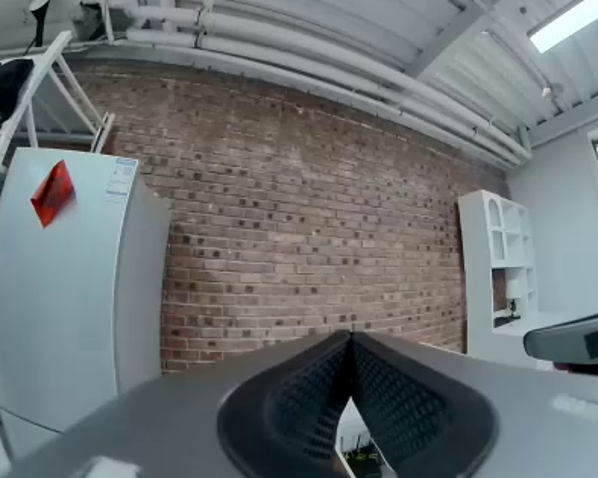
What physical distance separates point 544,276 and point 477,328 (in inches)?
46.58

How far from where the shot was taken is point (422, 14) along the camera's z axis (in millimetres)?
966

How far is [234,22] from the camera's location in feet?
3.10

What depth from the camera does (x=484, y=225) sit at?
1380 mm

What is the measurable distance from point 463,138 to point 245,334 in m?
2.39

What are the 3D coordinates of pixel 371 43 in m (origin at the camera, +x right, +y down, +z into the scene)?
(0.467, -1.451, 1.287)

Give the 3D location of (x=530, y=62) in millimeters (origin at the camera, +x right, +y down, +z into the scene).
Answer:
(1841, -1476, 952)

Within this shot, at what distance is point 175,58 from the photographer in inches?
48.79

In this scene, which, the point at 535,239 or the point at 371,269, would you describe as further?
the point at 535,239

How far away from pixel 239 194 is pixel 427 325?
1533 millimetres

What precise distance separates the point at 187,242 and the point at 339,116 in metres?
1.30

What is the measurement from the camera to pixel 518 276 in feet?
4.93

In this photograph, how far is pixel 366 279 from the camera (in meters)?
1.38

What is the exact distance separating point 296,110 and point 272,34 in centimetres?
51.6

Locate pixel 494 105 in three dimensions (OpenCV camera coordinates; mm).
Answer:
(1910, -1357, 1543)

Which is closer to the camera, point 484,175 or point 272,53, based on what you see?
point 272,53

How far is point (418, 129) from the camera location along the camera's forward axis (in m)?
1.71

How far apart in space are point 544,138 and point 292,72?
277.5 cm

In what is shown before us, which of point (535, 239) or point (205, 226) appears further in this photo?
point (535, 239)

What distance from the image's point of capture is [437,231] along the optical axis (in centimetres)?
159.7

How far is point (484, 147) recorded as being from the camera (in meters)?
1.77
